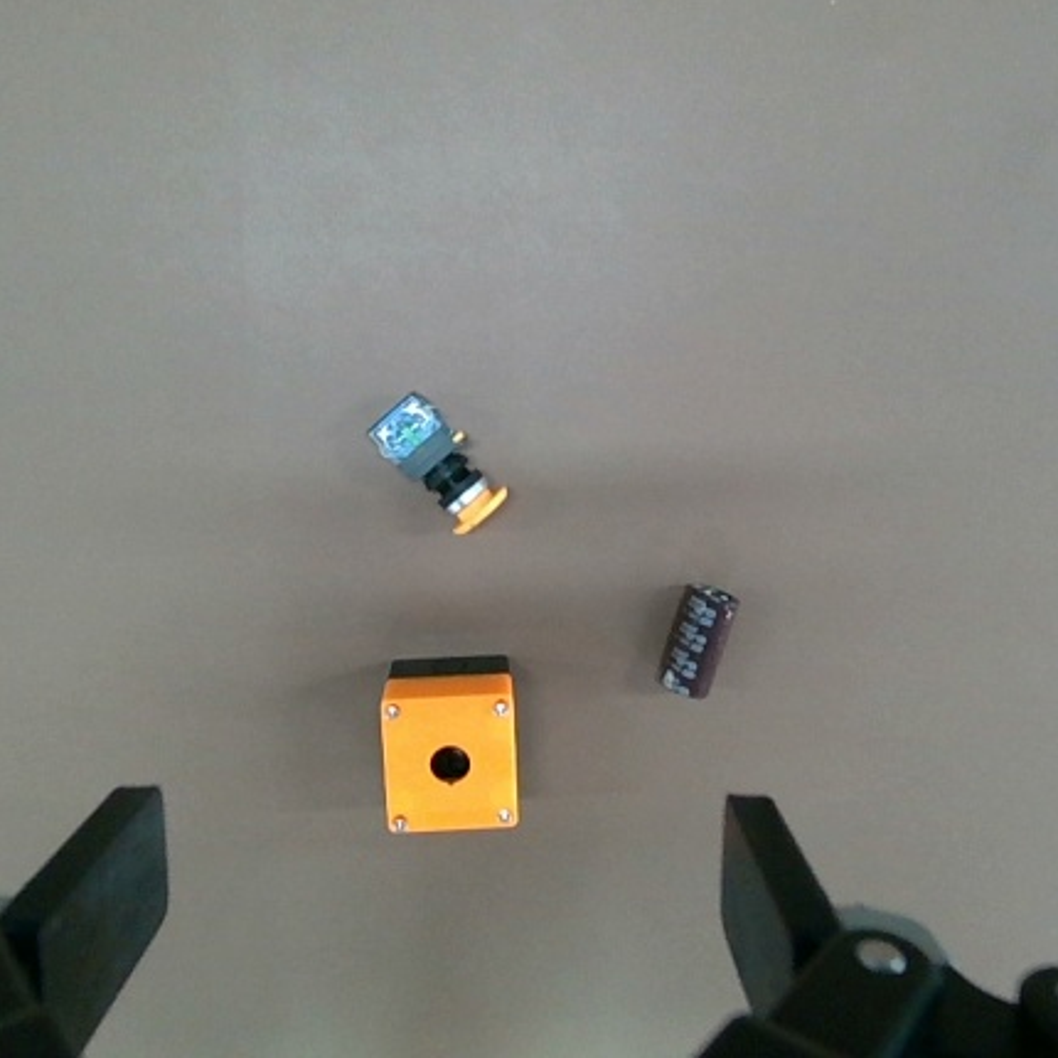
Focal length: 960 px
(1) To blur out the dark cylinder located at (697,638) for privacy, which half of the image should I blur, left or right?
Solution: right
(2) Turning the camera which way, left or right, would fail to move the dark cylinder located at (697,638) toward the centre of the frame?
Solution: left
